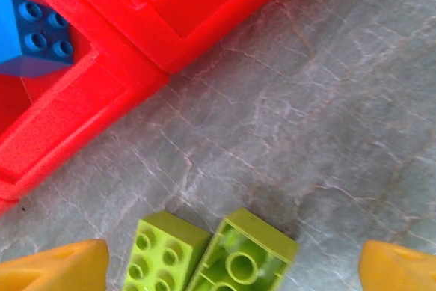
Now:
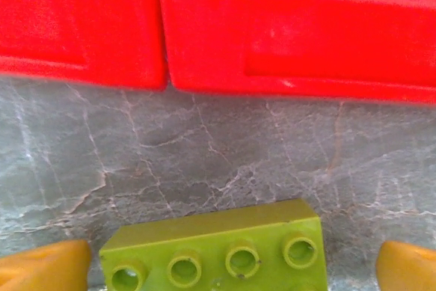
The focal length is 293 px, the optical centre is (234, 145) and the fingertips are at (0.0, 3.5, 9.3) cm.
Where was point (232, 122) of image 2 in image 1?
[233, 79]
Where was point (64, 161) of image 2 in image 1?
[166, 164]
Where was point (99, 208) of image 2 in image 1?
[196, 179]
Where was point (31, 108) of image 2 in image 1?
[139, 146]
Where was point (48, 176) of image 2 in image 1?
[164, 176]
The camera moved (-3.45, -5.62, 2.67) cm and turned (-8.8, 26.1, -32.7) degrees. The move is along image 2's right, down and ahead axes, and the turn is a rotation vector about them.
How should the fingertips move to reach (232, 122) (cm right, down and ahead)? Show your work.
Match in image 1: (233, 79)
Lens distortion: small
Corrected for the turn = (233, 79) rotated by (8.8, -26.1, 32.7) degrees = (151, -5)
Parallax in y = -5 - 122 = -127 px
Pixels from centre = -5 - 145 = -150 px
Depth = (focal length · move down - pixels from centre · move ahead) / parallax = (293 · (-5.62) - (-150) · 2.67) / (-127) = (-1646.66 - (-400.5)) / (-127) = -1246.16 / (-127) = 9.8 cm
Right of the camera = (x - centre x) · depth / focal length = (232 - 234) · 9.8 / 293 = -0.1 cm
Down from the camera = (y - centre y) · depth / focal length = (122 - 145) · 9.8 / 293 = -0.8 cm
Offset = (right, down, depth) - fingertips = (-0.1, -0.8, 9.8) - (0.0, 3.5, 9.3) = (-0.1, -4.3, 0.5) cm
Between the fingers? no
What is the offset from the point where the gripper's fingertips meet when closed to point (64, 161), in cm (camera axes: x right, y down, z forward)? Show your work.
Match in image 1: (166, 164)
Lens distortion: small
Corrected for the turn = (166, 164) rotated by (8.8, -26.1, 32.7) degrees = (17, 25)
Parallax in y = 25 - 161 = -136 px
Pixels from centre = 25 - 145 = -120 px
Depth = (focal length · move down - pixels from centre · move ahead) / parallax = (293 · (-5.62) - (-120) · 2.67) / (-136) = (-1646.66 - (-320.4)) / (-136) = -1326.26 / (-136) = 9.8 cm
Right of the camera = (x - centre x) · depth / focal length = (64 - 234) · 9.8 / 293 = -5.7 cm
Down from the camera = (y - centre y) · depth / focal length = (161 - 145) · 9.8 / 293 = 0.5 cm
Offset = (right, down, depth) - fingertips = (-5.7, 0.5, 9.8) - (0.0, 3.5, 9.3) = (-5.7, -3.0, 0.5) cm
Between the fingers? no
